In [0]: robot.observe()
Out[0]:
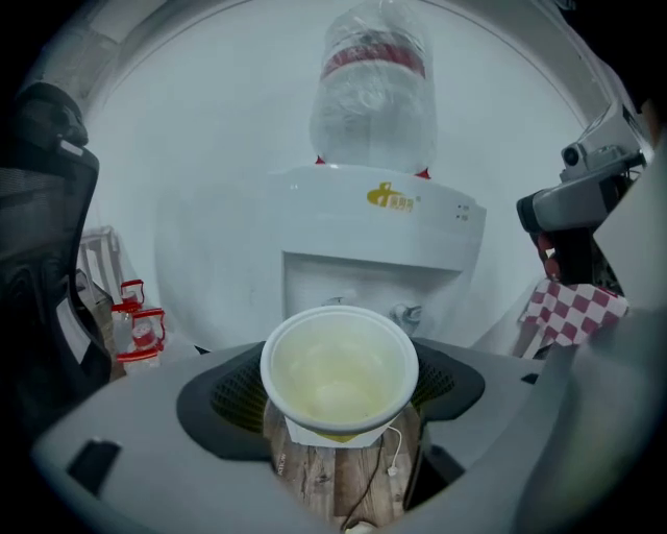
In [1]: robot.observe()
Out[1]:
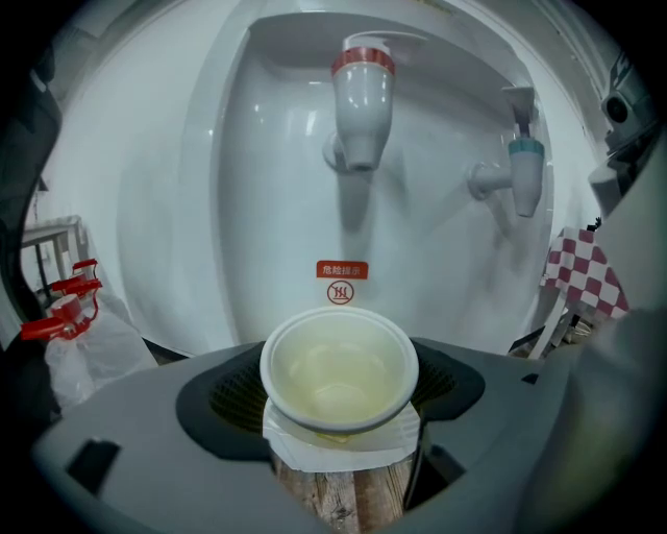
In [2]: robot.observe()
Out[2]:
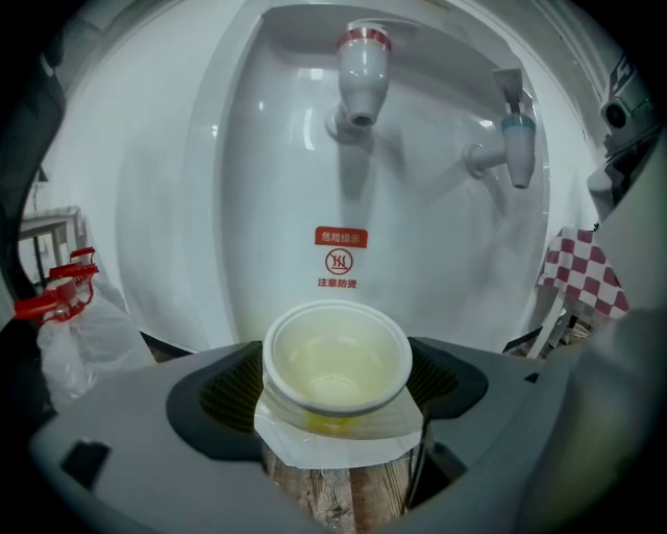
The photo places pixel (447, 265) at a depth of eleven centimetres.
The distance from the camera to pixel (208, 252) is nine centimetres.
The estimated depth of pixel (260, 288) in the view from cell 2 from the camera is ten centimetres.
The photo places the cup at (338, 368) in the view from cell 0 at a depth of nine centimetres.
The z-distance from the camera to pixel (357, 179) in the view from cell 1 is eight centimetres.
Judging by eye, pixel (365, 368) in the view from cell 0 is eight centimetres from the camera.
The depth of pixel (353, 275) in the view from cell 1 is ten centimetres.
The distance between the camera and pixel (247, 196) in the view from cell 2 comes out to nine centimetres.
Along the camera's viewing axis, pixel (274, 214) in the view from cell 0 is sixteen centimetres out.
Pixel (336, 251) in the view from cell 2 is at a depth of ten centimetres.
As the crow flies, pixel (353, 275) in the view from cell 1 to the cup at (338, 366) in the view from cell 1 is seven centimetres.
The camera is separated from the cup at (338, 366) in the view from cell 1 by ten centimetres.
